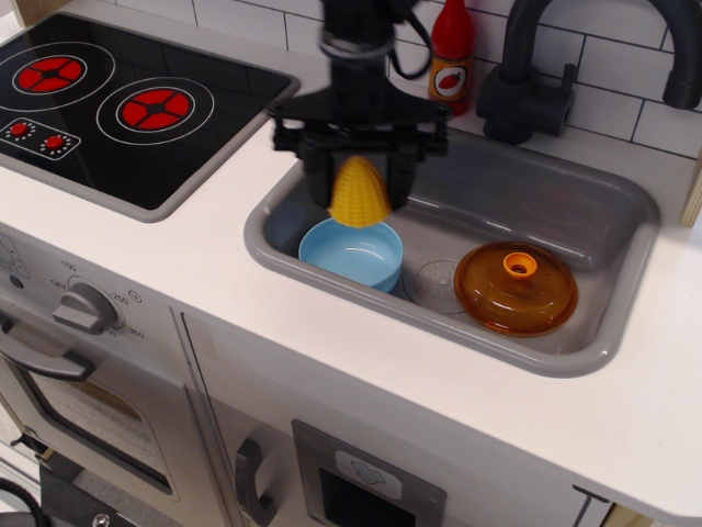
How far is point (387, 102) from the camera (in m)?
0.371
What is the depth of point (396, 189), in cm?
39.1
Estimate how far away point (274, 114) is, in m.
0.368
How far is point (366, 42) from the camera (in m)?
0.320
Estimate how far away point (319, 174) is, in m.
0.386
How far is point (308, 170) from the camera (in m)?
0.385
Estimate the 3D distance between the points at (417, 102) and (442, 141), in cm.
2.6
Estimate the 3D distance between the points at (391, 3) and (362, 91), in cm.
5.1
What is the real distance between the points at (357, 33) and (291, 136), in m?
0.081
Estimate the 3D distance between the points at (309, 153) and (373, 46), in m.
0.076
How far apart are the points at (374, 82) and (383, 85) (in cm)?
0.5
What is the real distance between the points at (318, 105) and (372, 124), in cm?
3.4
